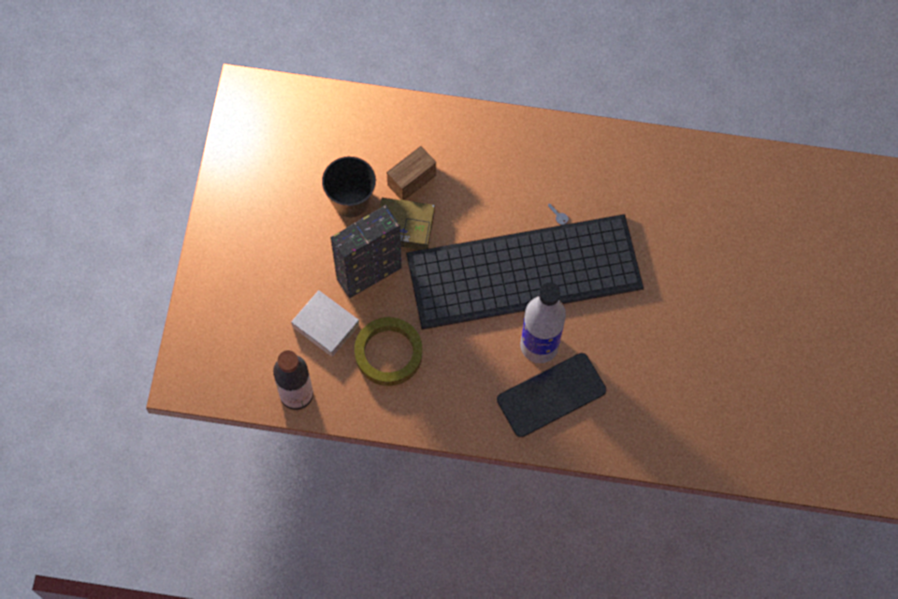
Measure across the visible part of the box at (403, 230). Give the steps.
Actual span ≈ 7.5 cm
Opposite edges: (401, 246), (408, 201)
Span in the image = sqrt((408 - 401)^2 + (246 - 201)^2) = 46 px
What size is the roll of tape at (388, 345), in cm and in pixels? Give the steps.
Actual span ≈ 10.8 cm
Opposite edges: (388, 317), (388, 385)
Span in the image = 385 - 317 = 68 px
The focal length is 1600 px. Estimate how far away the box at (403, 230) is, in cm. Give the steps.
Depth = focal length * actual span / span in the image = 1600 * 7.5 / 46 = 260.9 cm
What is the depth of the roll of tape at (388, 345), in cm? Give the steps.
Depth = focal length * actual span / span in the image = 1600 * 10.8 / 68 = 254.1 cm
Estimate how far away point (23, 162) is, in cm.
345.1
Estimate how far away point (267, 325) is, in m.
2.50
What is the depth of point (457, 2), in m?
3.60
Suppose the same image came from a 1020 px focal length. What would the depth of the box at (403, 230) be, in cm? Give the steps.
Depth = focal length * actual span / span in the image = 1020 * 7.5 / 46 = 166.3 cm
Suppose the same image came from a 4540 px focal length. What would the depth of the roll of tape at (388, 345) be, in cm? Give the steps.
Depth = focal length * actual span / span in the image = 4540 * 10.8 / 68 = 721.1 cm
